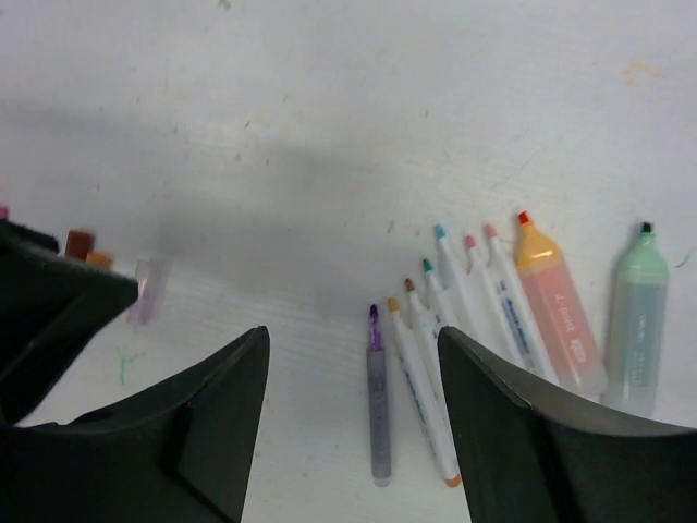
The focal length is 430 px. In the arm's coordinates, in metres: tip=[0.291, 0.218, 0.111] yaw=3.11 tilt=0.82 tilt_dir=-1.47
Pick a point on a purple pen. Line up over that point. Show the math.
Purple pen: pixel (381, 458)
Going straight down, the gripper lands at: (378, 288)
Offset right in the picture ≈ 0.003 m
Offset up in the picture ≈ -0.100 m
Picture right, in the arm's axes = (cos(yaw), sin(yaw)) = (cos(3.11), sin(3.11)) = (-1.000, 0.032)
Picture up, in the arm's axes = (-sin(yaw), cos(yaw)) = (-0.032, -1.000)
Move = offset right × picture right + offset up × picture up = 0.003 × (-1.000, 0.032) + (-0.100) × (-0.032, -1.000) = (0.000, 0.100) m
Goal = tip + move = (0.291, 0.218) + (0.000, 0.100) = (0.291, 0.318) m
Distance to move = √(0.000² + 0.100²) = 0.100 m
Lined up to begin with (within 0.02 m)? 0.100 ≥ 0.02, so no
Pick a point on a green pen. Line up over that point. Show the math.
Green pen: pixel (643, 272)
Going straight down, the gripper lands at: (378, 288)
Offset right in the picture ≈ 0.136 m
Offset up in the picture ≈ 0.011 m
Picture right, in the arm's axes = (cos(yaw), sin(yaw)) = (cos(3.11), sin(3.11)) = (-1.000, 0.032)
Picture up, in the arm's axes = (-sin(yaw), cos(yaw)) = (-0.032, -1.000)
Move = offset right × picture right + offset up × picture up = 0.136 × (-1.000, 0.032) + 0.011 × (-0.032, -1.000) = (-0.136, -0.007) m
Goal = tip + move = (0.291, 0.218) + (-0.136, -0.007) = (0.155, 0.211) m
Distance to move = √((-0.136)² + (-0.007)²) = 0.136 m
Lined up to begin with (within 0.02 m)? 0.136 ≥ 0.02, so no
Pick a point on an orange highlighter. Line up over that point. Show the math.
Orange highlighter: pixel (552, 296)
Going straight down, the gripper lands at: (378, 288)
Offset right in the picture ≈ 0.091 m
Offset up in the picture ≈ -0.001 m
Picture right, in the arm's axes = (cos(yaw), sin(yaw)) = (cos(3.11), sin(3.11)) = (-1.000, 0.032)
Picture up, in the arm's axes = (-sin(yaw), cos(yaw)) = (-0.032, -1.000)
Move = offset right × picture right + offset up × picture up = 0.091 × (-1.000, 0.032) + (-0.001) × (-0.032, -1.000) = (-0.091, 0.004) m
Goal = tip + move = (0.291, 0.218) + (-0.091, 0.004) = (0.200, 0.222) m
Distance to move = √((-0.091)² + 0.004²) = 0.091 m
Lined up to begin with (within 0.02 m)? 0.091 ≥ 0.02, so no
